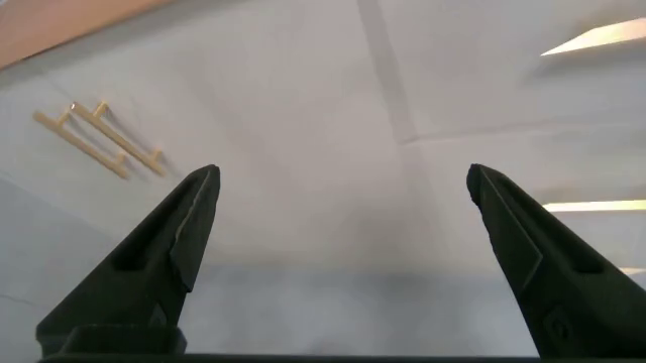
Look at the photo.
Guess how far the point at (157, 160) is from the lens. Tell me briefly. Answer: Roughly 47.7 centimeters from the viewpoint.
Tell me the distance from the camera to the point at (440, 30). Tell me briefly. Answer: Close to 25.7 centimeters.
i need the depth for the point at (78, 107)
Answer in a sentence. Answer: That's 39.4 centimeters.
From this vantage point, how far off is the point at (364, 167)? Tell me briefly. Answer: 42.2 centimeters from the camera.
